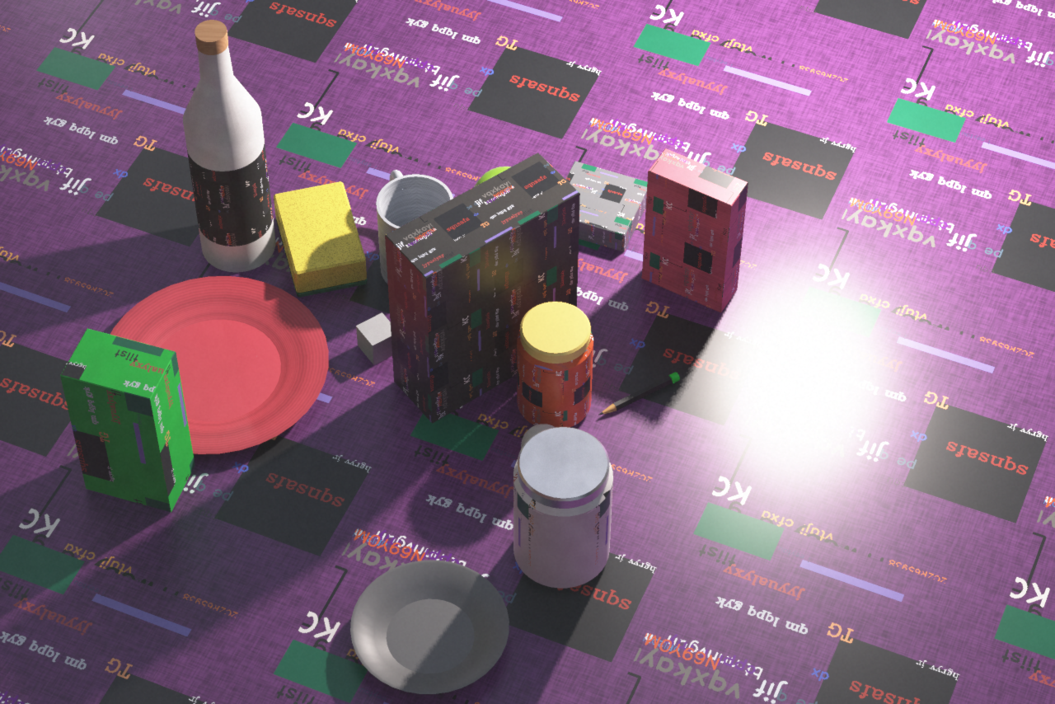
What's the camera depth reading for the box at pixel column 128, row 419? 2.27 m.
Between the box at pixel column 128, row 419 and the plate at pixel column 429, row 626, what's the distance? 0.33 m.
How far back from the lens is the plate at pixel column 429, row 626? 2.28 m.
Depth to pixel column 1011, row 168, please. 2.65 m.
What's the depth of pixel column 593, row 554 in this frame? 2.28 m.
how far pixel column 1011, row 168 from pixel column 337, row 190 0.71 m.
